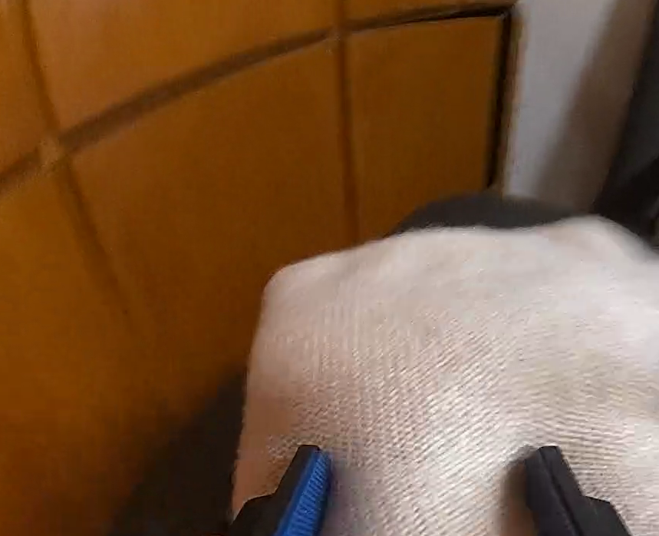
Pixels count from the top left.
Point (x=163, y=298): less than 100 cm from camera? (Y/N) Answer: Y
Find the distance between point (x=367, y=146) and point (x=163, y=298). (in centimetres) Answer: 38.6
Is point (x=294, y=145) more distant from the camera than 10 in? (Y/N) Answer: Y
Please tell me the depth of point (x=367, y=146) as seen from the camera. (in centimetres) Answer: 71.1
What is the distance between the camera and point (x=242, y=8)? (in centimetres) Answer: 44.9
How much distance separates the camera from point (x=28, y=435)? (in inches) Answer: 14.4
